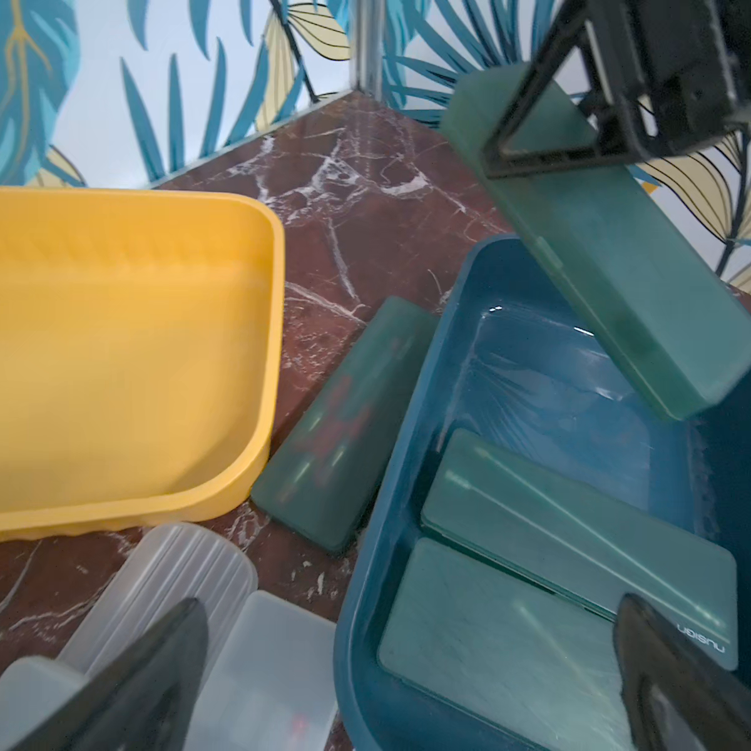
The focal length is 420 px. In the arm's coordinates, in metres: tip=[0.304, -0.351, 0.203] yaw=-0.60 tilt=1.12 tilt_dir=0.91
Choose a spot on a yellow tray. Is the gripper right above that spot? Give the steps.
Yellow tray: at (44, 337)
Where the gripper would land: (369, 668)
Error right in the picture: about -0.267 m
Error up in the picture: about 0.205 m
Picture right, in the arm's axes = (cos(yaw), sin(yaw)) = (cos(-0.60), sin(-0.60)) = (0.825, -0.565)
Picture up, in the arm's axes = (-sin(yaw), cos(yaw)) = (0.565, 0.825)
Move = error right * picture right + error up * picture up = -0.267 * (0.825, -0.565) + 0.205 * (0.565, 0.825) = (-0.104, 0.320) m
Goal = tip + move = (0.304, -0.351) + (-0.104, 0.320) = (0.200, -0.031) m
Distance to move = sqrt((-0.104)^2 + 0.320^2) = 0.336 m
Lined up (within 0.02 m)? 0.336 >= 0.02, so no
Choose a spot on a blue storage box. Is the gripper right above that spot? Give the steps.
Blue storage box: at (519, 379)
Where the gripper would land: (369, 668)
Error right in the picture: about 0.122 m
Error up in the picture: about 0.199 m
Picture right, in the arm's axes = (cos(yaw), sin(yaw)) = (cos(-0.60), sin(-0.60)) = (0.825, -0.565)
Picture up, in the arm's axes = (-sin(yaw), cos(yaw)) = (0.565, 0.825)
Move = error right * picture right + error up * picture up = 0.122 * (0.825, -0.565) + 0.199 * (0.565, 0.825) = (0.213, 0.095) m
Goal = tip + move = (0.304, -0.351) + (0.213, 0.095) = (0.517, -0.256) m
Distance to move = sqrt(0.213^2 + 0.095^2) = 0.233 m
Lined up (within 0.02 m)? 0.233 >= 0.02, so no
